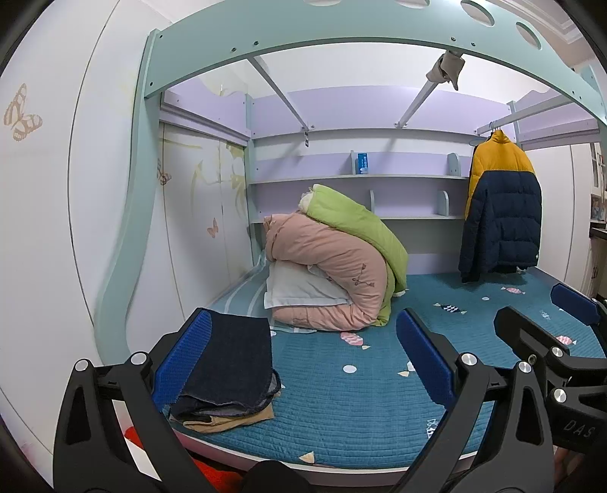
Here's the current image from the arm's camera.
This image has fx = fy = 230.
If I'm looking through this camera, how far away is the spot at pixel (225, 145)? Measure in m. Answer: 1.128
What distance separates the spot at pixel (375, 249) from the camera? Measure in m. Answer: 0.921
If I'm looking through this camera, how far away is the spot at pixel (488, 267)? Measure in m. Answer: 0.957
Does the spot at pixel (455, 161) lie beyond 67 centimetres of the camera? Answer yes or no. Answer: yes
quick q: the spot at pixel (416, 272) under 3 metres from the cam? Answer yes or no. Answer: yes
